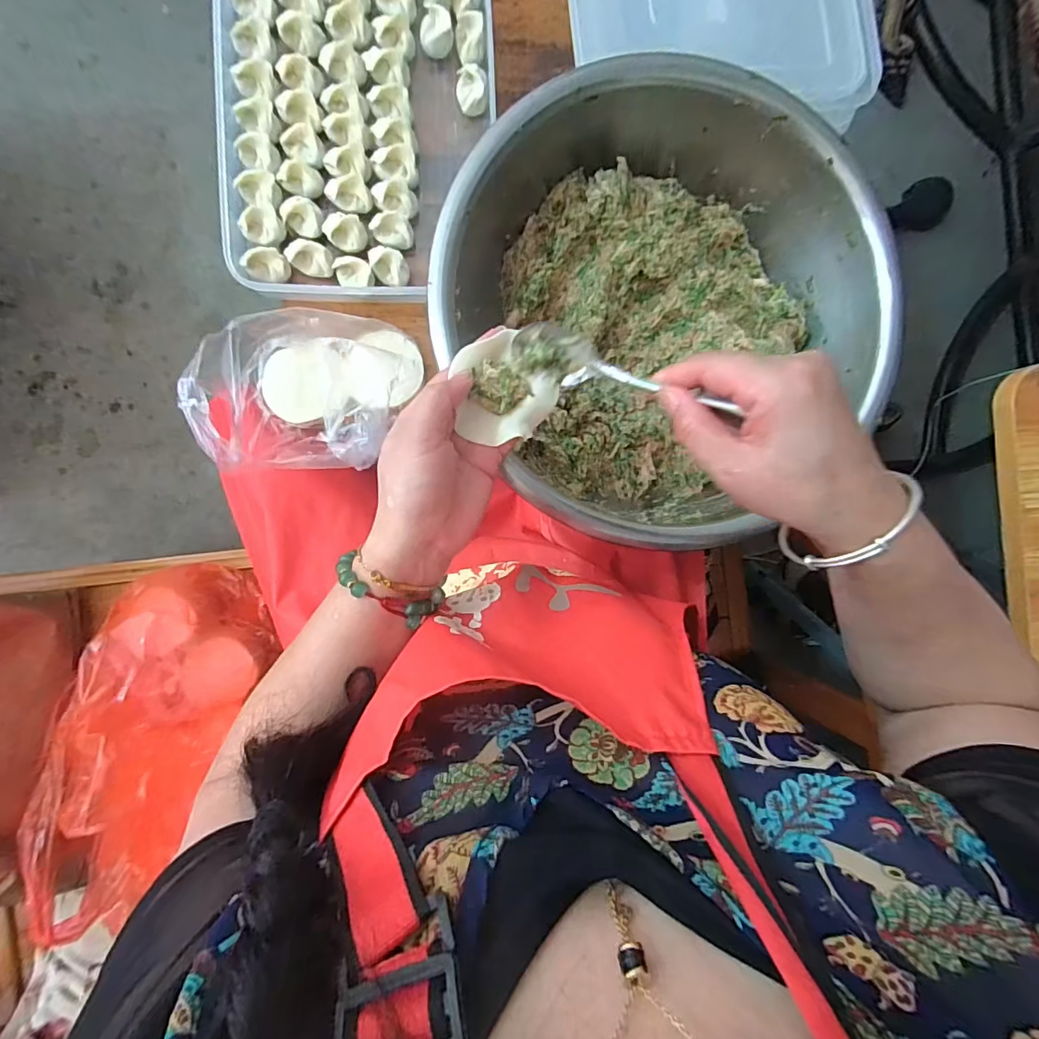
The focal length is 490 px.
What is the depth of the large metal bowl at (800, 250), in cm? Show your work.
Opposite edges: (665, 52), (665, 550)
True size ≈ 45.2 cm
Apparent size = 550 - 52 = 498 px
Distance from the camera = focal length * true size / apparent size = 490 * 45.2 / 498 = 44.5 cm
